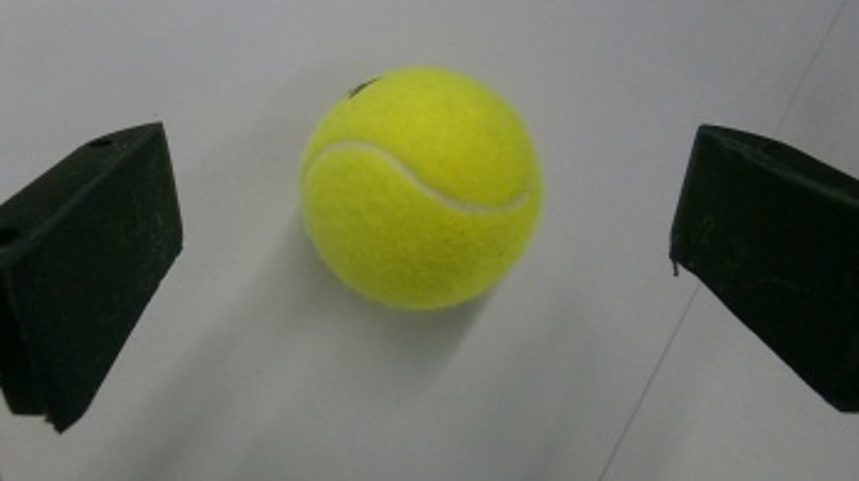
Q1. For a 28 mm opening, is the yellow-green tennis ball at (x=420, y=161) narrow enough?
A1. nope

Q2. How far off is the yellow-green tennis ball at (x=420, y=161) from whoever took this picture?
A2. ~123 mm

